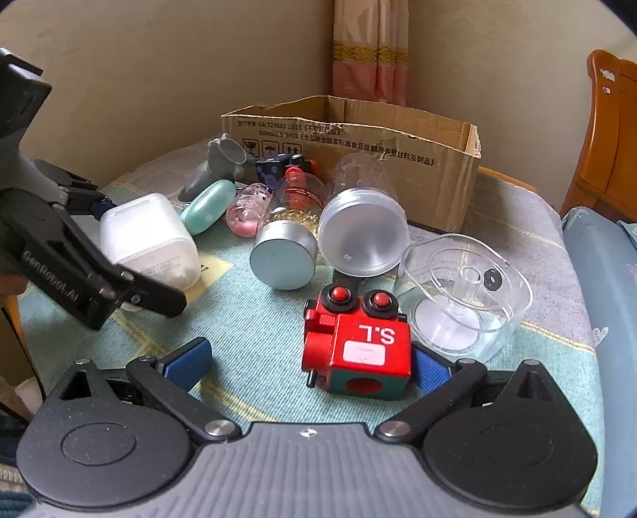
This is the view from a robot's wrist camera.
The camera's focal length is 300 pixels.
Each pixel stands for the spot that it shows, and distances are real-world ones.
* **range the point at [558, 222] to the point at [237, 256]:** 45.5 centimeters
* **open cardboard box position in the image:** [358, 139]
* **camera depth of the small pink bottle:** 22.6 centimeters
